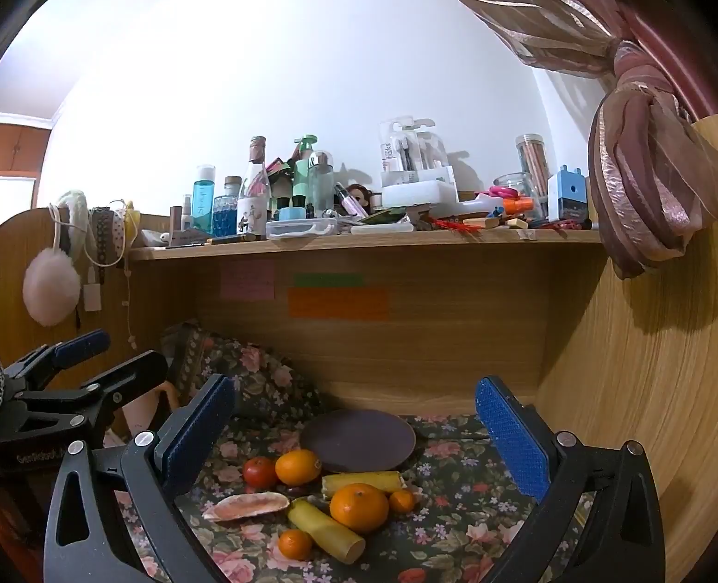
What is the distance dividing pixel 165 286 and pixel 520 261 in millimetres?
722

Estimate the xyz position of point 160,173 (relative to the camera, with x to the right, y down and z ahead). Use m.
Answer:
(-0.578, -0.350, 0.638)

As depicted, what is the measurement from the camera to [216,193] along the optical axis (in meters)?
0.597

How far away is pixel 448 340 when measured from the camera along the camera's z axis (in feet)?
1.685

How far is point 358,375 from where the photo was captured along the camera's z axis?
22.02 inches

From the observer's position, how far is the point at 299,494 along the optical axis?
310mm

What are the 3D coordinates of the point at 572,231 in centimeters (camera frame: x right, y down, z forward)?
(24.5, -7.0, 25.5)

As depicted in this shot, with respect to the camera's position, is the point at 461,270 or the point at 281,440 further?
the point at 461,270

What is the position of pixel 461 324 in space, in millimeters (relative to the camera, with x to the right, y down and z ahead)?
(190, 60, 505)

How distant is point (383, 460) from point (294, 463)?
14.2 centimetres

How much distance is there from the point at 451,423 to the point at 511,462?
1.558 feet

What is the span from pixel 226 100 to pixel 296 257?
19.46 inches

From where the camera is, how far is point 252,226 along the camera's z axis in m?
0.373

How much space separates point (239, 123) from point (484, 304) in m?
0.686

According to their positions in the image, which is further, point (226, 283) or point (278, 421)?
point (226, 283)

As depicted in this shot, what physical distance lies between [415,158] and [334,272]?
259 millimetres

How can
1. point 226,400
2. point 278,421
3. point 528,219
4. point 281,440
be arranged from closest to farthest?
point 226,400
point 528,219
point 281,440
point 278,421

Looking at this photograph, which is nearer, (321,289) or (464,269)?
(464,269)

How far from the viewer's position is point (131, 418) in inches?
13.84

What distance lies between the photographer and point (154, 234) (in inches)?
16.79

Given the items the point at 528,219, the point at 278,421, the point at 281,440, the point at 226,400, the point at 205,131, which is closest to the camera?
the point at 226,400

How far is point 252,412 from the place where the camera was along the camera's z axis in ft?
1.538

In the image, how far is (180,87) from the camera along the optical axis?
1.965 ft
